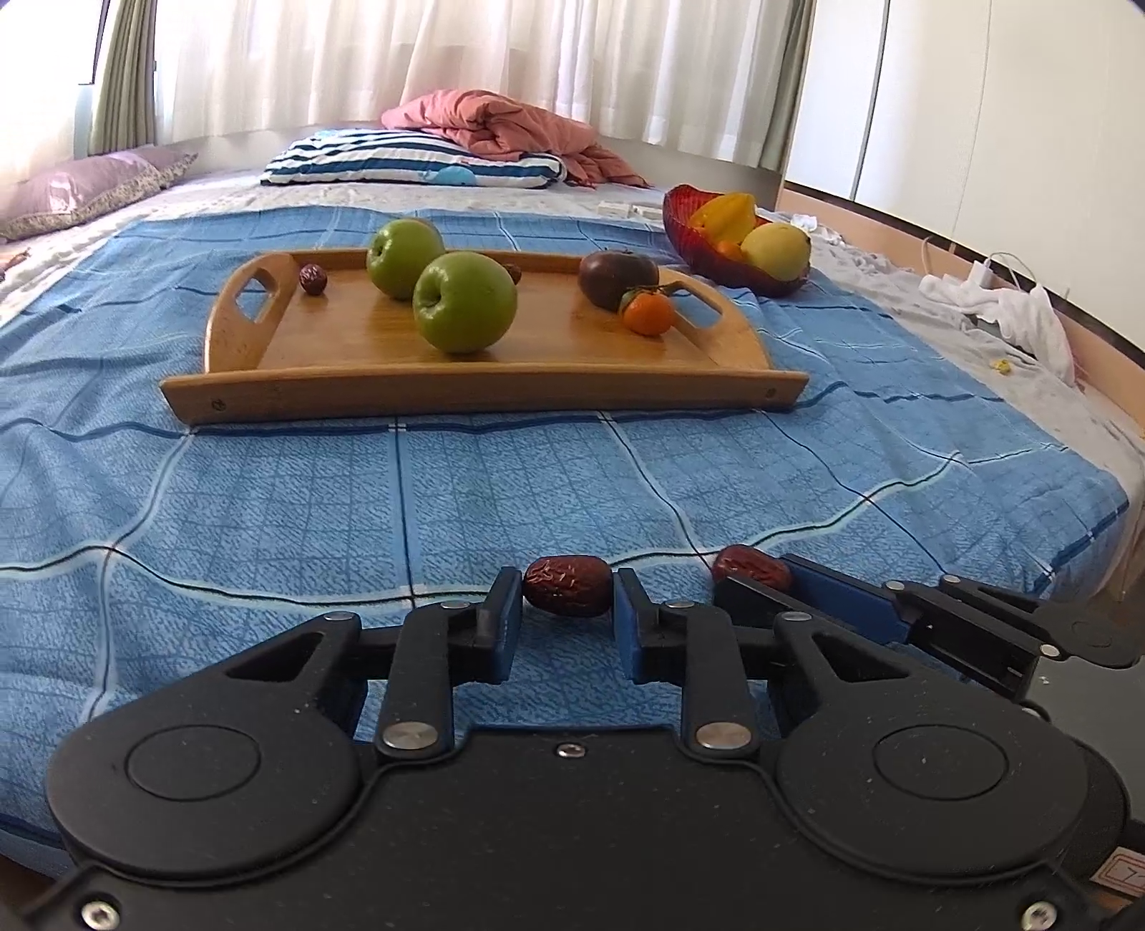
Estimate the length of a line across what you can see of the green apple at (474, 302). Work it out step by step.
Actual size ~ 6.0 cm
Edges: (413, 302), (517, 302)
Size in pixels = 517 - 413 = 104 px
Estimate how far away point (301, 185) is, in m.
0.973
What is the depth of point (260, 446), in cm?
21.7
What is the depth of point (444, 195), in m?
0.922
